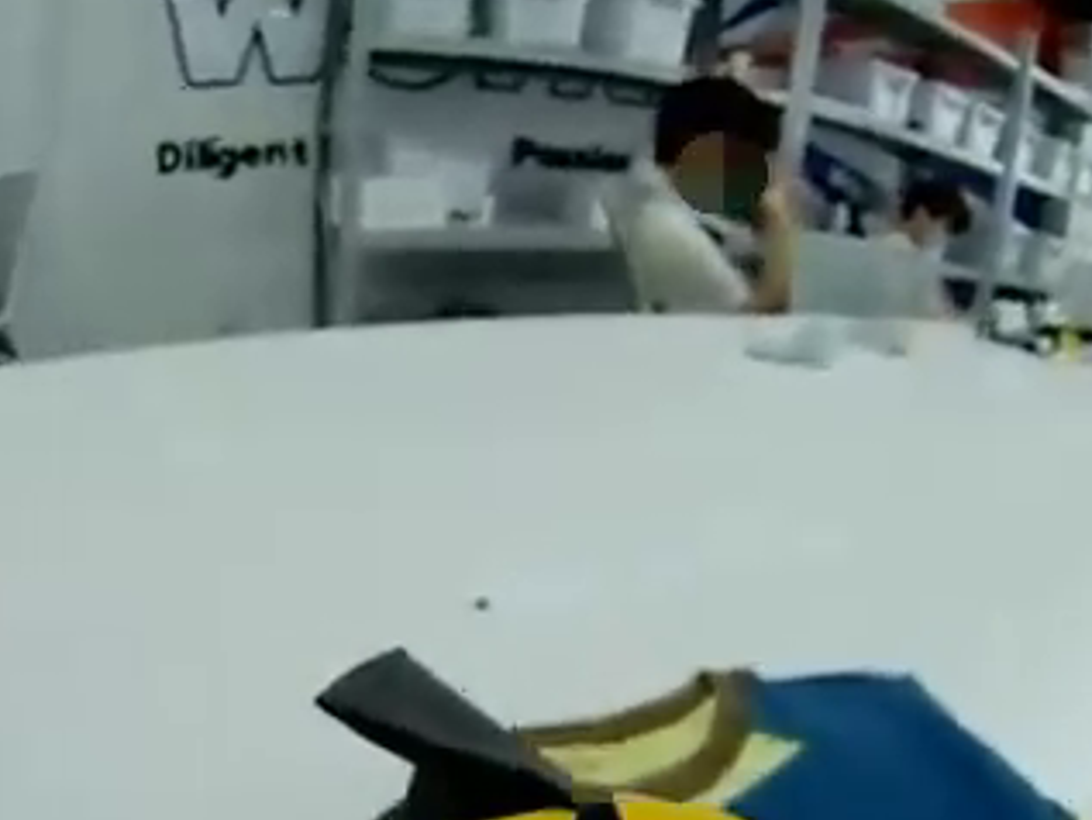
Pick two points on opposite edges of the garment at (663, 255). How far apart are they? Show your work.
True span ≈ 17.5 cm
Edge pixels: (633, 278), (702, 227)
Span in pixels = √((702 - 633)² + (278 - 227)²) = 86 px
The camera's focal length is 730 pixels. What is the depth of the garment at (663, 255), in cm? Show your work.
Distance from the camera = focal length · true span / span in pixels = 730 · 17.5 / 86 = 148.5 cm
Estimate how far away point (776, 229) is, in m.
1.331
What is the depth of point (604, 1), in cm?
184.4
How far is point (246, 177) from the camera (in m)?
2.097
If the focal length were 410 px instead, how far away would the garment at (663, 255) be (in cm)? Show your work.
Distance from the camera = focal length · true span / span in pixels = 410 · 17.5 / 86 = 83.4 cm
